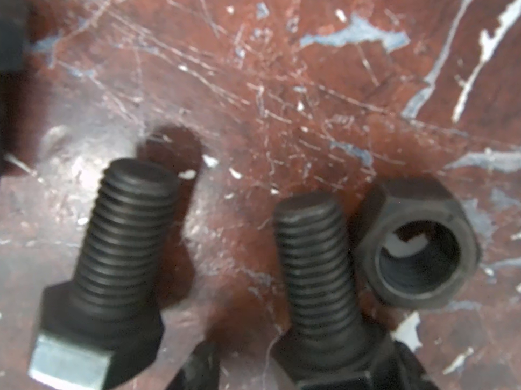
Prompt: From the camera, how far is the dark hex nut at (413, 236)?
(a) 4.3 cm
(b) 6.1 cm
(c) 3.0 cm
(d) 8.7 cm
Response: d

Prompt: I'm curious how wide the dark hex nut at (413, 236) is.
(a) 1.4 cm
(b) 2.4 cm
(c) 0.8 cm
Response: b

